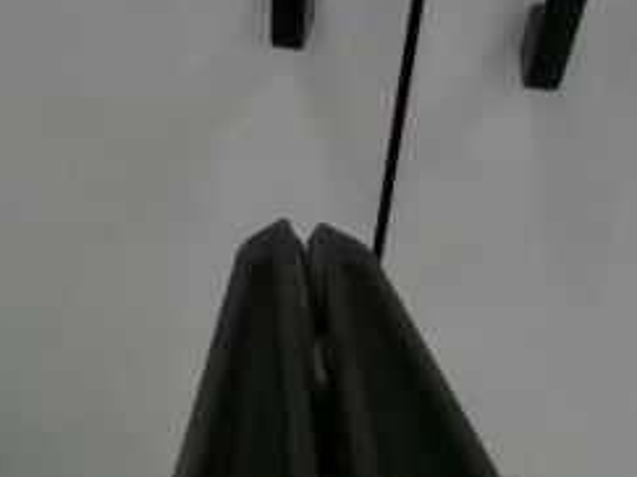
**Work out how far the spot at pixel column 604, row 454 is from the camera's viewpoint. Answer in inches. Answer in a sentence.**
The spot at pixel column 604, row 454 is at a depth of 16.3 in.

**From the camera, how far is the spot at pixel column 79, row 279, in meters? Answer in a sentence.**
Along the camera's viewing axis, the spot at pixel column 79, row 279 is 0.377 m out.

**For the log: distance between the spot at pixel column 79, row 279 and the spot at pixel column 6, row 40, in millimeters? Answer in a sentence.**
The real-world distance between the spot at pixel column 79, row 279 and the spot at pixel column 6, row 40 is approximately 123 mm.

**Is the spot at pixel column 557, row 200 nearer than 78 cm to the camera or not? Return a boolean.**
True

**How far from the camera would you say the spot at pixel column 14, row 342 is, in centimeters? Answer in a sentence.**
The estimated depth of the spot at pixel column 14, row 342 from the camera is 41.7 cm.

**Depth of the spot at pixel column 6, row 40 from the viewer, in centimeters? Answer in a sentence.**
The range from the camera to the spot at pixel column 6, row 40 is 29.1 cm.

